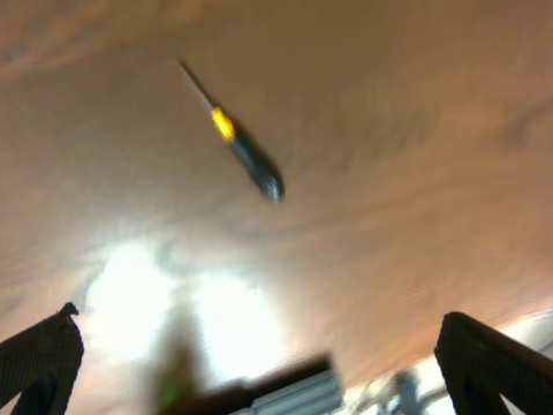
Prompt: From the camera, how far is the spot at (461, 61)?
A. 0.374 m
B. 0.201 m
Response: A.

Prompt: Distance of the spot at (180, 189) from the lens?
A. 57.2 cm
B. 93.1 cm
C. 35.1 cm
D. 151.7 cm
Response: C.

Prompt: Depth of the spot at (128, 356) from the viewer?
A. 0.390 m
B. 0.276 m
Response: A.

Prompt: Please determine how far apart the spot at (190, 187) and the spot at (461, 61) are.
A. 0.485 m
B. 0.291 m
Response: B.

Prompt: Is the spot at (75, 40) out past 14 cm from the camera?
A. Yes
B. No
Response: A.

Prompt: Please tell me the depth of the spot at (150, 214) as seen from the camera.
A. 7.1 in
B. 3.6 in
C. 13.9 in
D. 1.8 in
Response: C.

